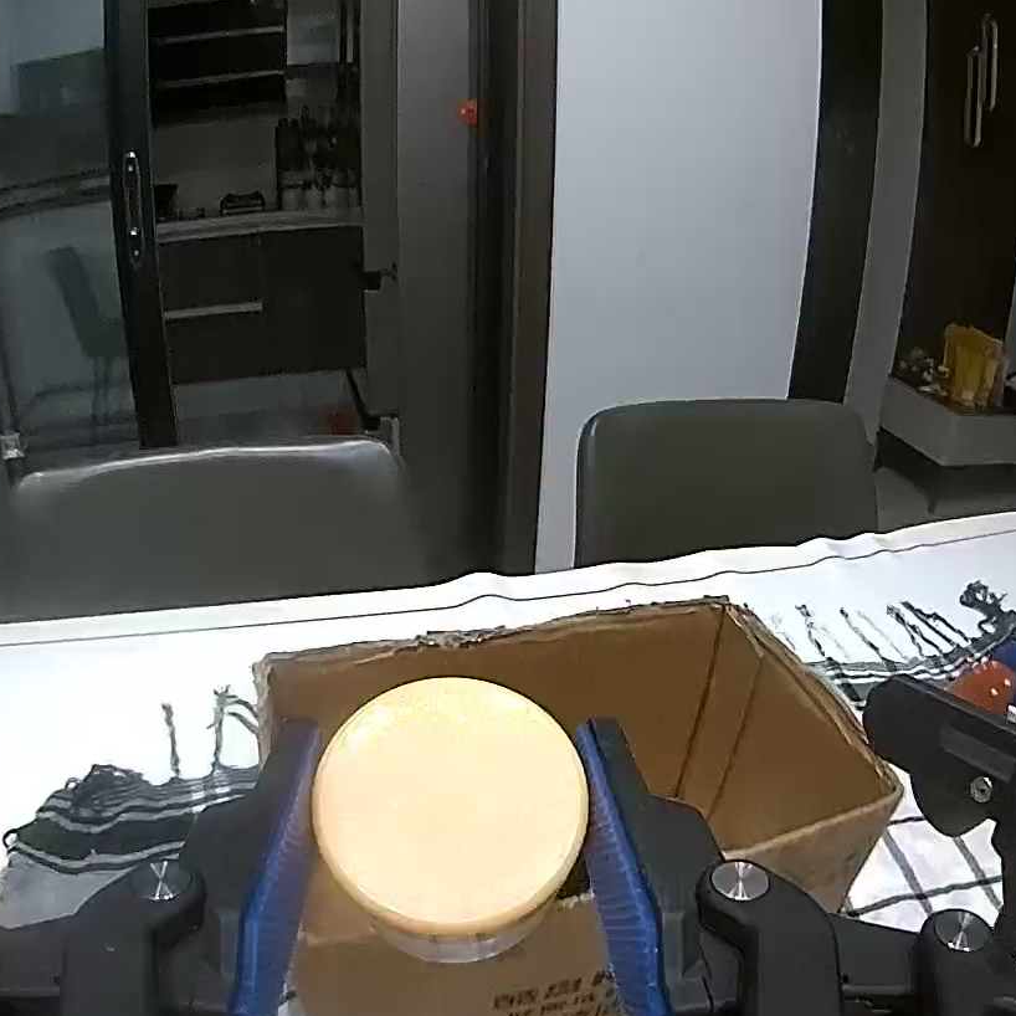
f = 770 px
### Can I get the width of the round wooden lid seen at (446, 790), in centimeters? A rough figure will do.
4 cm.

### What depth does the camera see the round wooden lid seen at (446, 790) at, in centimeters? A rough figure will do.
10 cm.

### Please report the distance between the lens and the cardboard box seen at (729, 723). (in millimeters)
372 mm.

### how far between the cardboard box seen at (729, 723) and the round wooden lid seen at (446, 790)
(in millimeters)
316 mm.

